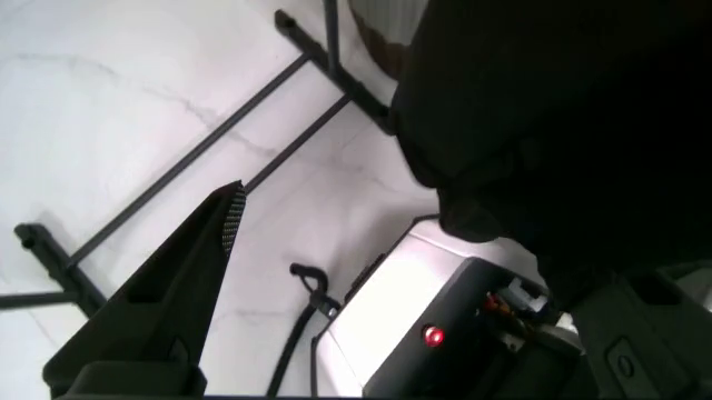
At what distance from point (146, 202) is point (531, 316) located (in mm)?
797

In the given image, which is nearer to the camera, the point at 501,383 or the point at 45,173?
the point at 501,383

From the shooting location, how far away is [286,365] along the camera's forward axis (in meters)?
0.720

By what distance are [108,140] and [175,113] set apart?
15.9 cm

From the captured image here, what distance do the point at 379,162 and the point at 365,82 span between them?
0.200 metres

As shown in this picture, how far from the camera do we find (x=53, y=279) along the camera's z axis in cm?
71.1

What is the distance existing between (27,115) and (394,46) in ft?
2.762

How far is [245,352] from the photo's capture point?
0.720 m

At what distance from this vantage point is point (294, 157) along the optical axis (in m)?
0.815

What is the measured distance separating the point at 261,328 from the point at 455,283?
418mm

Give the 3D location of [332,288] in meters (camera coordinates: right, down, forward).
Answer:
(-0.046, 0.181, 0.758)

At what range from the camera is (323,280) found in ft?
2.309

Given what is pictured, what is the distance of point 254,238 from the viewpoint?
0.771m

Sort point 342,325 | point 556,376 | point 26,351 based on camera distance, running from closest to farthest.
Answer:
point 556,376
point 342,325
point 26,351

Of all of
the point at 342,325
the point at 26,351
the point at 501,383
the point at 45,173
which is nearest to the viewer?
the point at 501,383

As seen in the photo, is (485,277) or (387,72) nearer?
(485,277)

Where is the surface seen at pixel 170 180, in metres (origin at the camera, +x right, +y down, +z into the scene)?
(-0.405, -0.048, 0.792)

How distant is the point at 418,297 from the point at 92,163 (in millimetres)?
768

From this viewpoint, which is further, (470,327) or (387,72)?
(387,72)

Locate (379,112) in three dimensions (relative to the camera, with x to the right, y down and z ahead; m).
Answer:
(0.059, -0.205, 0.823)

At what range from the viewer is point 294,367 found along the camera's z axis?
0.721 m

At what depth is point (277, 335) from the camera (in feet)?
2.401

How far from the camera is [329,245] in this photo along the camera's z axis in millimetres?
777
